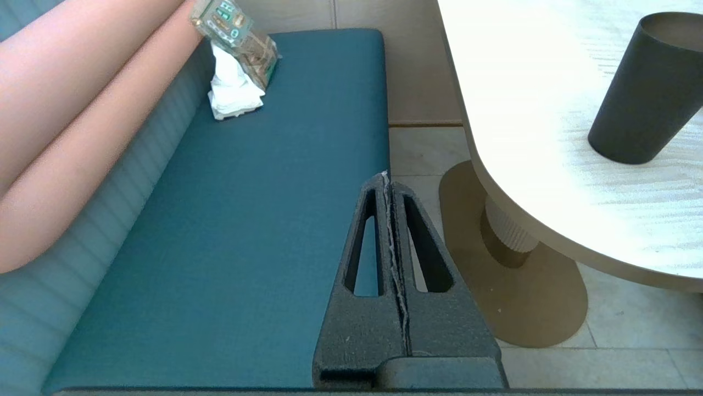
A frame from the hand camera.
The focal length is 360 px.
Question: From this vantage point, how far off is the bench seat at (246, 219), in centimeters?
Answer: Estimated at 73.5 centimetres.

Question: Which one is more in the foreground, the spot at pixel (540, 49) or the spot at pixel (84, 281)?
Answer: That's the spot at pixel (540, 49).

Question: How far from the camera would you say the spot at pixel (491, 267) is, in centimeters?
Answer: About 117.0 centimetres.

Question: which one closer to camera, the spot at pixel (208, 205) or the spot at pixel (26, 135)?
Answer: The spot at pixel (26, 135) is nearer the lens.

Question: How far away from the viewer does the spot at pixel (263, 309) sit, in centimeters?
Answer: Around 59.9 centimetres.

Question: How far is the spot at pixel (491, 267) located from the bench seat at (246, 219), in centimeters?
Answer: Roughly 81.7 centimetres in a straight line.

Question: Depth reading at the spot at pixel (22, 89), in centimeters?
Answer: Its depth is about 49.2 centimetres.

